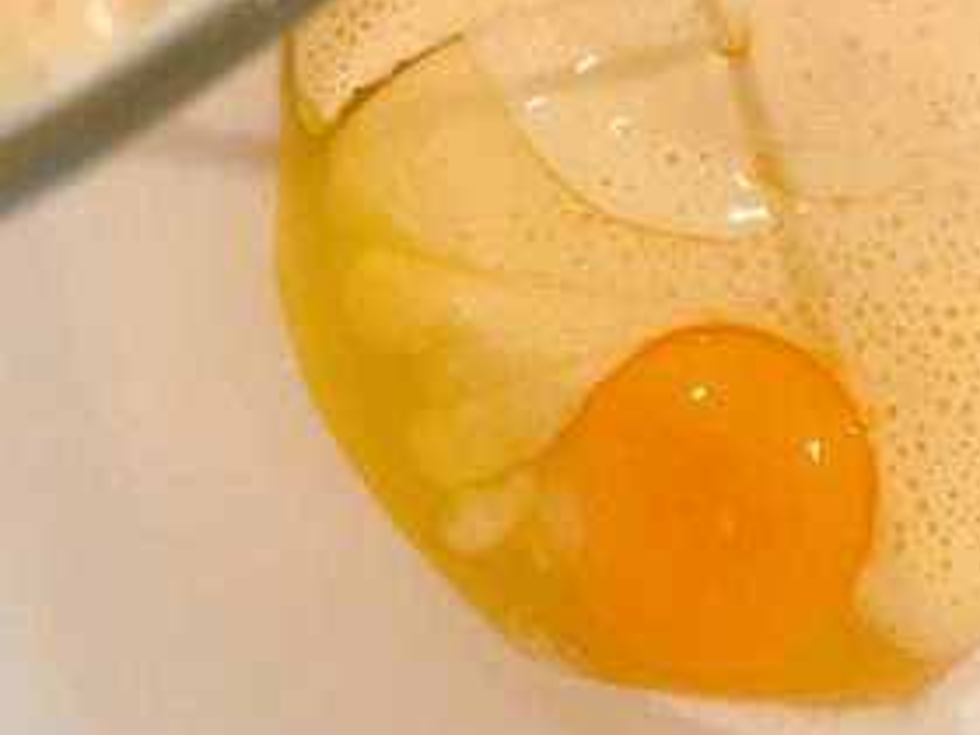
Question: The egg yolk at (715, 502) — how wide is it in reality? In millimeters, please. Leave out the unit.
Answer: 37

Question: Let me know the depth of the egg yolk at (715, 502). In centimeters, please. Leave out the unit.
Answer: 41.6

